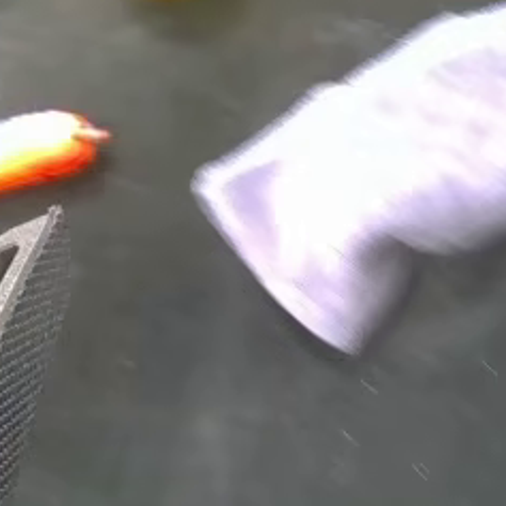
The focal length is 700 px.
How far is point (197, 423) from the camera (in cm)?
27.6
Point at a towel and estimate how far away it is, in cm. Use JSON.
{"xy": [449, 152], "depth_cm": 25.6}
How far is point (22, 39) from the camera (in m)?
0.348
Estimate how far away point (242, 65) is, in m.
0.325
